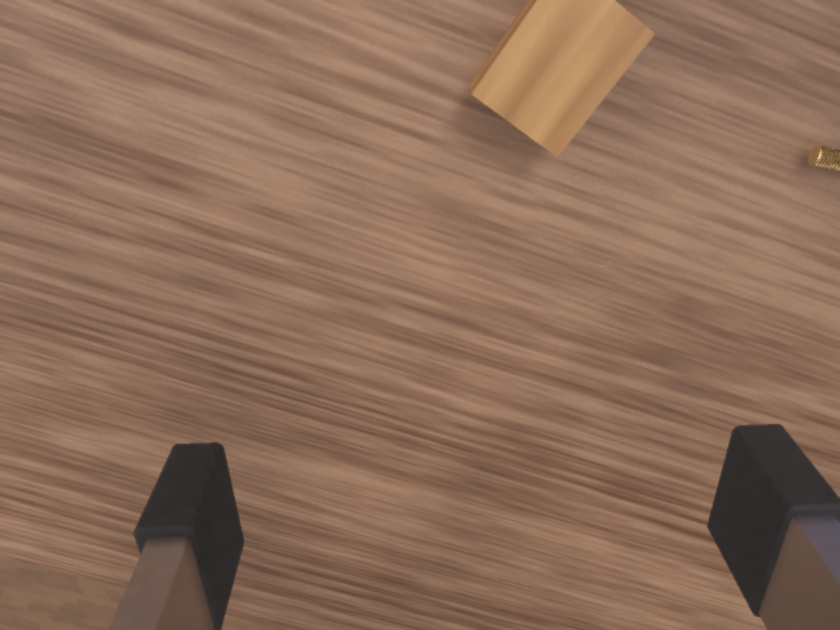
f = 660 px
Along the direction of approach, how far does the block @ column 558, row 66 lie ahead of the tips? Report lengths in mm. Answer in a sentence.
In the pointing direction, the distance still to close between the jaws and the block @ column 558, row 66 is 66 millimeters.
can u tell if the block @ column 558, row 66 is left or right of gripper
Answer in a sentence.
From the hand's current position, the block @ column 558, row 66 is to the right.
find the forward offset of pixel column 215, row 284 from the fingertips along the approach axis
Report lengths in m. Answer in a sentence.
Projected onto the approach axis, the distance from the fingertips to pixel column 215, row 284 comes to 0.09 meters.
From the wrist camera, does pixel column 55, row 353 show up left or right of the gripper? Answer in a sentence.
Relative to the gripper, pixel column 55, row 353 is on the left.
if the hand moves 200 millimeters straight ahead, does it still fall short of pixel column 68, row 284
Nope
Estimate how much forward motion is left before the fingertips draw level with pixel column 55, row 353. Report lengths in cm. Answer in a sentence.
Looking down the gripper's axis, the fingertips are behind pixel column 55, row 353 by 9 centimeters.
